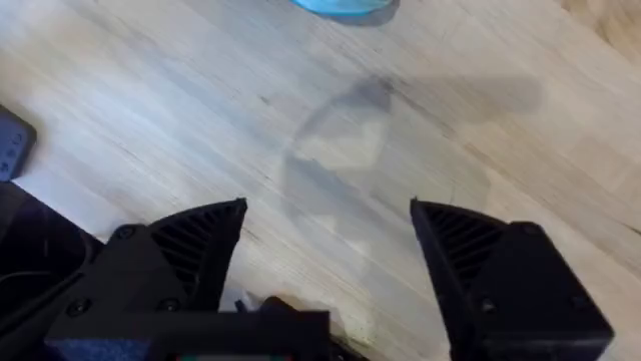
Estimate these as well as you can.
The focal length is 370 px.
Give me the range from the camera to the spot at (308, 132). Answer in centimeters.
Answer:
35.2
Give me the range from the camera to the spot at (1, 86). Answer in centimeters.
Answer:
37.4
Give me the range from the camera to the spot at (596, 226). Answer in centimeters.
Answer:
34.4
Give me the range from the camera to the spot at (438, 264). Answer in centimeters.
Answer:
14.7
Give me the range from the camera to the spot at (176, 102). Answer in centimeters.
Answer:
35.8
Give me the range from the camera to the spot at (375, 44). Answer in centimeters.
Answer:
32.6
